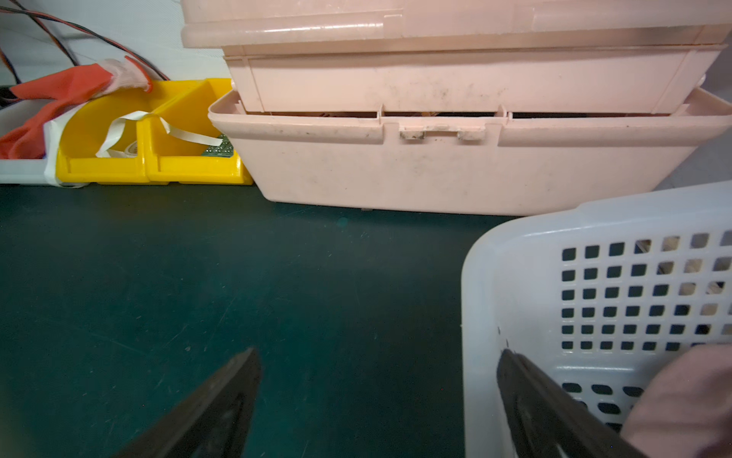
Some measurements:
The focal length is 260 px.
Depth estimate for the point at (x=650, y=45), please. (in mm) ~169 mm
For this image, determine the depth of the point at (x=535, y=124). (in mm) ~194 mm
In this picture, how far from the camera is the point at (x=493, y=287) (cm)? ~12.8 cm
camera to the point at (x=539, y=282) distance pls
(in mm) ~151 mm
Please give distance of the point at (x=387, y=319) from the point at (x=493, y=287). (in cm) ~11.2 cm
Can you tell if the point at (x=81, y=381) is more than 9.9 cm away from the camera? yep
